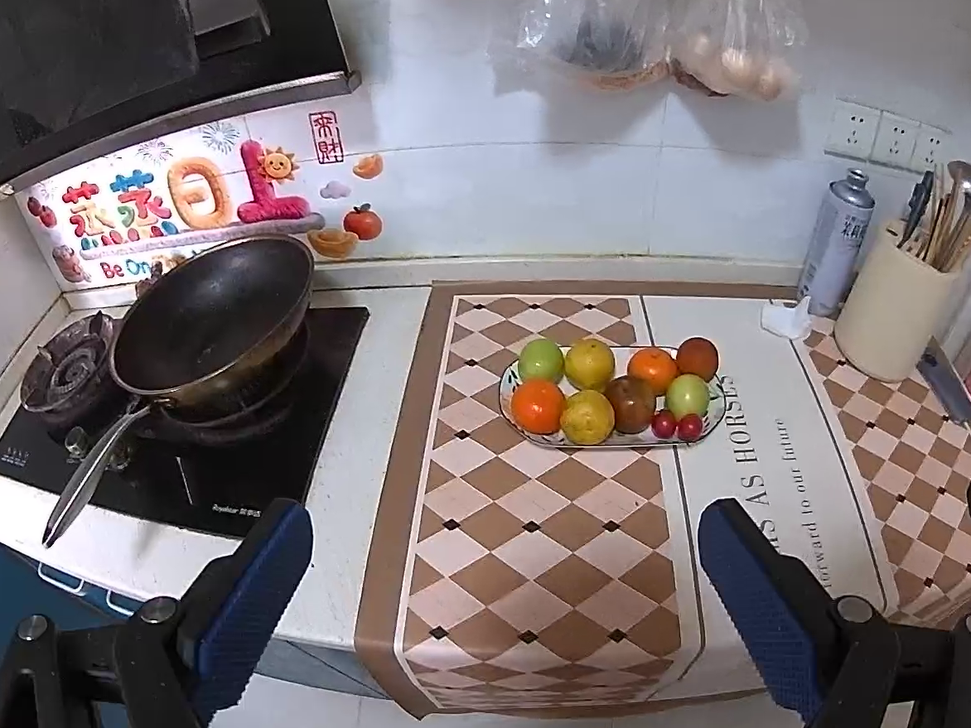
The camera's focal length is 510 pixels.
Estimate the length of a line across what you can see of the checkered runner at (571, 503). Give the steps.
Actual size ≈ 26.0 cm
Endpoints: (420, 503), (664, 503)
Apparent size = 664 - 420 = 244 px
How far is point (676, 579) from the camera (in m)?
0.445
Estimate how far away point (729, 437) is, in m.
0.563
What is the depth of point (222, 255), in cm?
65.8
